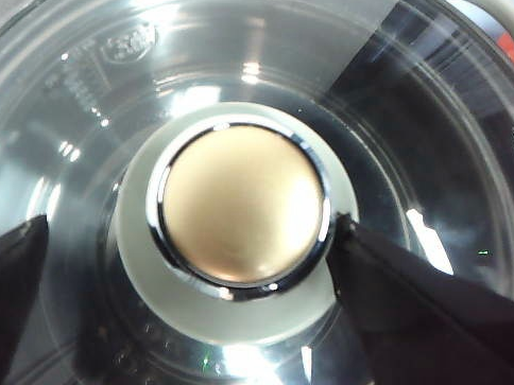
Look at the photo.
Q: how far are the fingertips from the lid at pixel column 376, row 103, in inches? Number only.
5.2
